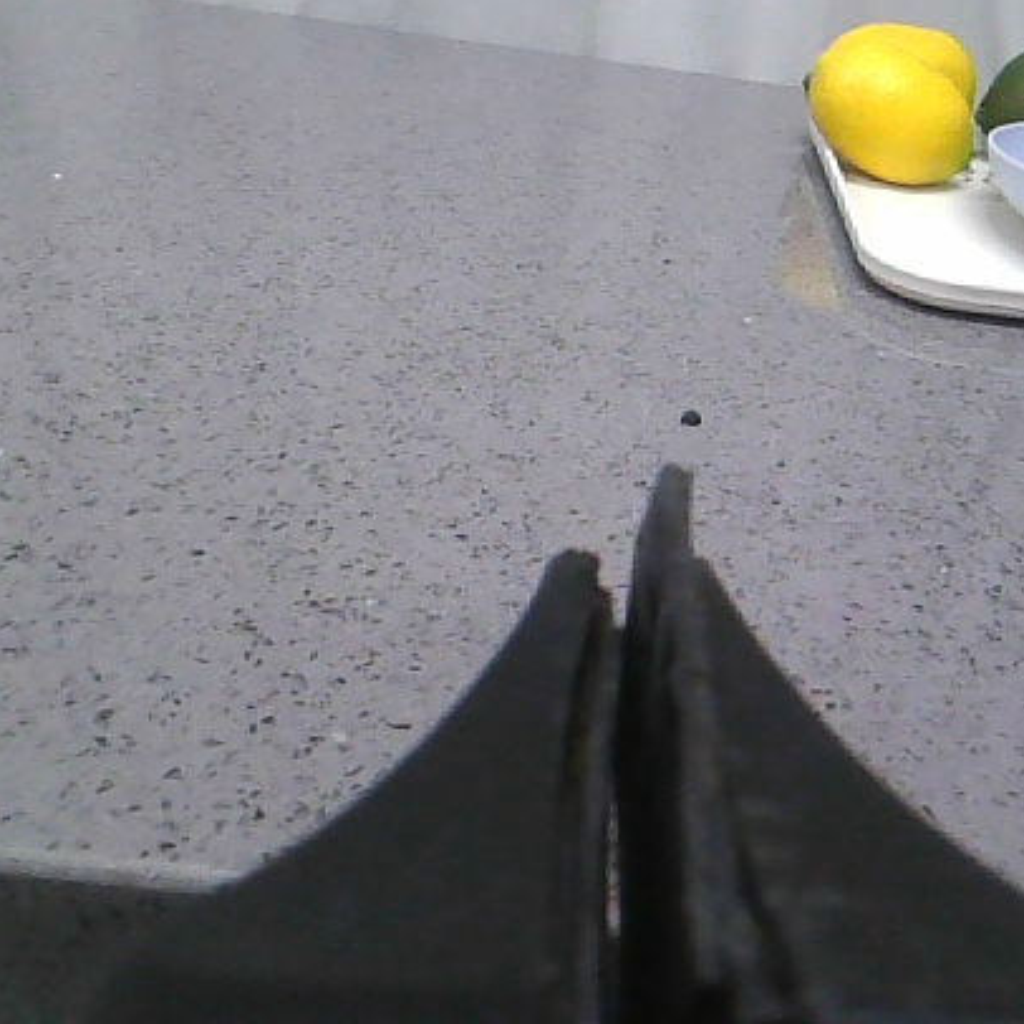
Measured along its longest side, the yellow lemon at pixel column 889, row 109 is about 81 mm.
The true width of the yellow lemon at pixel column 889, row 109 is 56 mm.
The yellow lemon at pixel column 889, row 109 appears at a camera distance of 546 mm.
